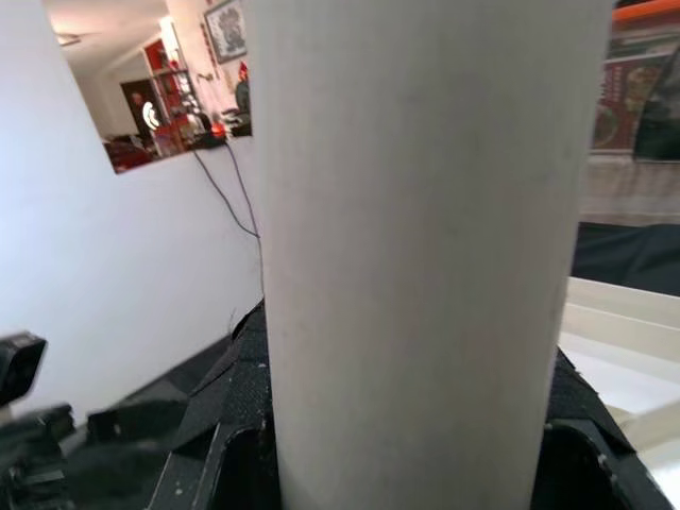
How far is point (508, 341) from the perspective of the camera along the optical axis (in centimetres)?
5.4

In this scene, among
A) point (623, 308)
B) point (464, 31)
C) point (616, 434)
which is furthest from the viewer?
point (623, 308)

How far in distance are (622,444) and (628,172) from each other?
3.217ft

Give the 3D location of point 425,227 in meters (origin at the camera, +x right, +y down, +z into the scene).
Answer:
(0.010, -0.003, 0.049)

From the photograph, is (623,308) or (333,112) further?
(623,308)

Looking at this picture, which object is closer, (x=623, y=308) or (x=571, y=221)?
(x=571, y=221)

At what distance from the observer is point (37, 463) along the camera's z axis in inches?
9.03

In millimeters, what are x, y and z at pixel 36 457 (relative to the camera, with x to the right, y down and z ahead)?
(-161, 109, 231)

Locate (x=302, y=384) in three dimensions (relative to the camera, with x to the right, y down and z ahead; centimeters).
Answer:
(-0.5, 1.7, 5.5)

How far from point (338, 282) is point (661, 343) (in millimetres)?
419

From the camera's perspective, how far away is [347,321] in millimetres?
51

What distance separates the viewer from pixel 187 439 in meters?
0.061

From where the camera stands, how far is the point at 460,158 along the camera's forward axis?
0.154ft

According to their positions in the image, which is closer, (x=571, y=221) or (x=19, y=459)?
(x=571, y=221)

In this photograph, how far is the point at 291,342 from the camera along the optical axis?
2.17 inches

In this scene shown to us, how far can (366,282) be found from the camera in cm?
5.0

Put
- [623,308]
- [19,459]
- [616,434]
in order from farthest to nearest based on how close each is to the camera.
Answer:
[623,308], [19,459], [616,434]

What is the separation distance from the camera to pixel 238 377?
0.228ft

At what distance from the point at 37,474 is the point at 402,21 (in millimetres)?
282

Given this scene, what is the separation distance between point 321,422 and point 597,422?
0.140 ft

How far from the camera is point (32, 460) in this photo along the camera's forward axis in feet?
0.750
